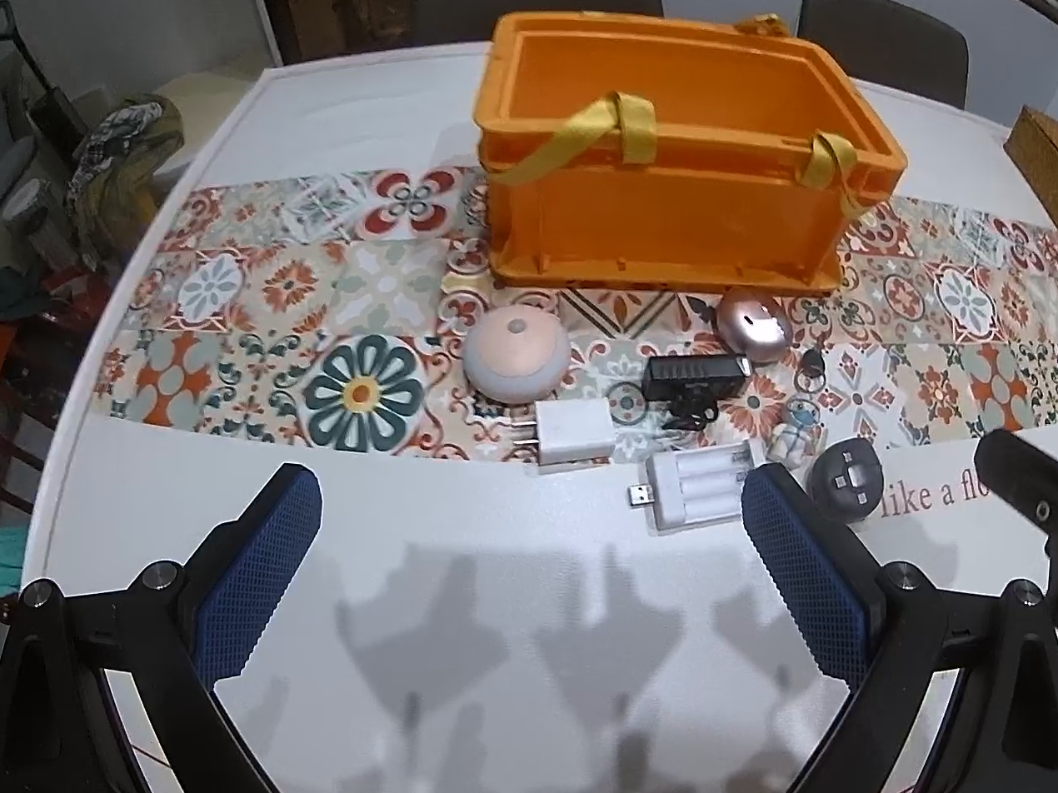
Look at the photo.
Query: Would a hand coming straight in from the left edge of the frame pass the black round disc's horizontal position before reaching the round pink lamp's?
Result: No.
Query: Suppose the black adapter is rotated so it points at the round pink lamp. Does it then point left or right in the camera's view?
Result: Left.
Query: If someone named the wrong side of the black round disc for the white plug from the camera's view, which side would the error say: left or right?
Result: Right.
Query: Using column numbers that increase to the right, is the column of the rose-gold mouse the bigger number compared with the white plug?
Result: Yes.
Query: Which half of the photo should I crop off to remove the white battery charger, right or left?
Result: Right.
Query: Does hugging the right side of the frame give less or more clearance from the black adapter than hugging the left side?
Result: Less.
